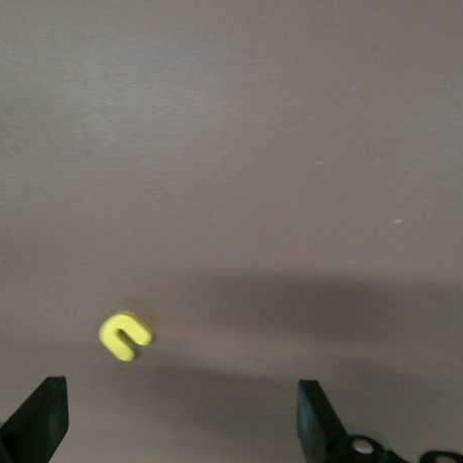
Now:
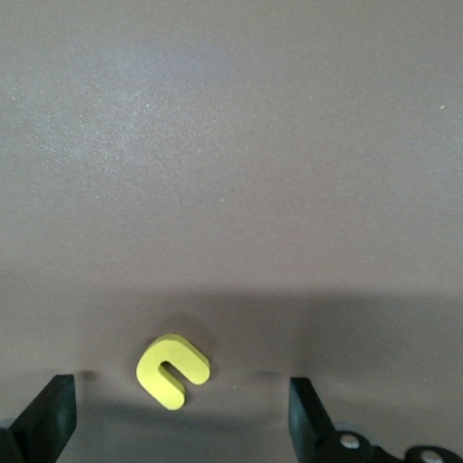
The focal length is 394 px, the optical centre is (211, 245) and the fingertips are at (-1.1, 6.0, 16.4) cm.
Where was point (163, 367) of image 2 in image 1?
[119, 332]
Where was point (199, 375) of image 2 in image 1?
[143, 339]
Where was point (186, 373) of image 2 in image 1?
[136, 338]
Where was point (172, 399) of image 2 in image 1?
[124, 354]
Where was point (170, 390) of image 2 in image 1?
[123, 348]
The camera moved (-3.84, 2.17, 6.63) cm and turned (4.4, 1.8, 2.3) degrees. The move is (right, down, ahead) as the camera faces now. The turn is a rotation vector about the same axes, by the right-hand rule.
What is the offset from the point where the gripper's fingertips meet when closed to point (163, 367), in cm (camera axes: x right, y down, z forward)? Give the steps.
In image 1: (119, 332)
Lens distortion: small
Corrected for the turn = (119, 332) rotated by (-4.4, -1.8, -2.3) degrees = (108, 369)
Disparity in x = 108 − 163 = -55 px
Pixels from centre = 108 − 211 = -103 px
Depth = (focal length × move right − pixels from centre × move ahead) ÷ disparity = (394 × (-3.84) − (-103) × 6.63) ÷ (-55) = (-1512.96 − (-682.89)) ÷ (-55) = -830.07 ÷ (-55) = 15.1 cm
Right of the camera = (x − centre x) × depth ÷ focal length = (163 − 211) × 15.1 ÷ 394 = -1.8 cm
Down from the camera = (y − centre y) × depth ÷ focal length = (367 − 245) × 15.1 ÷ 394 = 4.7 cm
Offset = (right, down, depth) − fingertips = (-1.8, 4.7, 15.1) − (-1.1, 6.0, 16.4) = (-0.7, -1.3, -1.3) cm
If I closed now, would that point be between the fingertips? maybe
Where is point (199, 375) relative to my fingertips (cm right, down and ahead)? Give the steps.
In image 1: (143, 339)
Lens distortion: small
Corrected for the turn = (143, 339) rotated by (-4.4, -1.8, -2.3) degrees = (133, 375)
Disparity in x = 133 − 199 = -66 px
Pixels from centre = 133 − 211 = -78 px
Depth = (focal length × move right − pixels from centre × move ahead) ÷ disparity = (394 × (-3.84) − (-78) × 6.63) ÷ (-66) = (-1512.96 − (-517.14)) ÷ (-66) = -995.82 ÷ (-66) = 15.1 cm
Right of the camera = (x − centre x) × depth ÷ focal length = (199 − 211) × 15.1 ÷ 394 = -0.5 cm
Down from the camera = (y − centre y) × depth ÷ focal length = (375 − 245) × 15.1 ÷ 394 = 5.0 cm
Offset = (right, down, depth) − fingertips = (-0.5, 5.0, 15.1) − (-1.1, 6.0, 16.4) = (0.6, -1.0, -1.3) cm
If I closed now, would that point be between the fingertips? maybe
